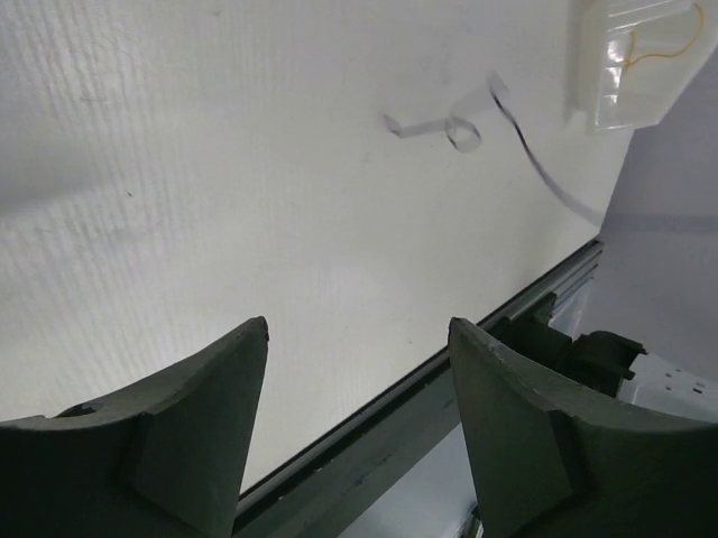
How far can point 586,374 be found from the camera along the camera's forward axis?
52.7 cm

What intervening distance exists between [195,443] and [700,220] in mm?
826

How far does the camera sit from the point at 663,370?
1.635 ft

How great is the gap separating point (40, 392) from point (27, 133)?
0.355ft

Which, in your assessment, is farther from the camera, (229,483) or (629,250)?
(629,250)

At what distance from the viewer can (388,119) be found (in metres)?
0.273

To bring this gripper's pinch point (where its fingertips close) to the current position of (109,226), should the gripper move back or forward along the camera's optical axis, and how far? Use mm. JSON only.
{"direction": "forward", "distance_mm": 31}

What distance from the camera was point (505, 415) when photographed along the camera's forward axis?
0.298ft

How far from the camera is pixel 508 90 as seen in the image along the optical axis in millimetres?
360

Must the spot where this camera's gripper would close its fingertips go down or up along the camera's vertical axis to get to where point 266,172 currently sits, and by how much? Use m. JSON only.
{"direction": "up", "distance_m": 0.070}

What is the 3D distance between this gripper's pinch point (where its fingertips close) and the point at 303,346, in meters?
0.161

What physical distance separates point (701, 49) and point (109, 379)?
2.047 ft

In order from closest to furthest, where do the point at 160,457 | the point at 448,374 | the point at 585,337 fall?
1. the point at 160,457
2. the point at 448,374
3. the point at 585,337

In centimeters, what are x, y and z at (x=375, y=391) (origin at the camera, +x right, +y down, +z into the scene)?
(1.2, 10.5, 40.0)

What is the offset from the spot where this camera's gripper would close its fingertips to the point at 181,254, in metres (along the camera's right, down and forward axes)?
(-0.084, -0.027, 0.059)

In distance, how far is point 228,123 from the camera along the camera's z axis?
0.656 feet

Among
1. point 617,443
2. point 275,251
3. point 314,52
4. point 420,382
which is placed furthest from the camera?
point 420,382

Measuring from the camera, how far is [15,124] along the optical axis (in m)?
0.146

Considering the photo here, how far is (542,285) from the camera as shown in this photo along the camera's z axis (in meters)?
0.640

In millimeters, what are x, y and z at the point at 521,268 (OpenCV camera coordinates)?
(197, -9, 545)

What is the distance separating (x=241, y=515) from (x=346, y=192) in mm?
252

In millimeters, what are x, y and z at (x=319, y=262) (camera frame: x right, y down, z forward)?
(-27, -8, 280)

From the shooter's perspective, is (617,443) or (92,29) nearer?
(617,443)

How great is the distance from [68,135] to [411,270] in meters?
0.256

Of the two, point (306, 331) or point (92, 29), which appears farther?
point (306, 331)

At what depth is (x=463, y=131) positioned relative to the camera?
339 millimetres

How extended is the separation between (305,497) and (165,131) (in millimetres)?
323
